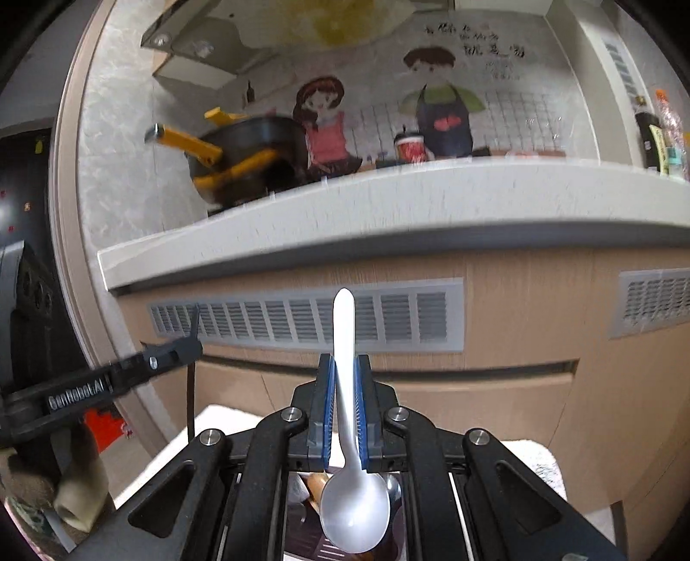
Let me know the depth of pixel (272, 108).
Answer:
78.2 centimetres
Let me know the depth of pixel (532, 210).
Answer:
17.2 centimetres
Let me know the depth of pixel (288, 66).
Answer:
70.3 centimetres
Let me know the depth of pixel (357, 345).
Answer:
30.5 centimetres
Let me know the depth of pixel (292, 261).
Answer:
30.0 centimetres
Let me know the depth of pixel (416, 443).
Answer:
6.7 centimetres
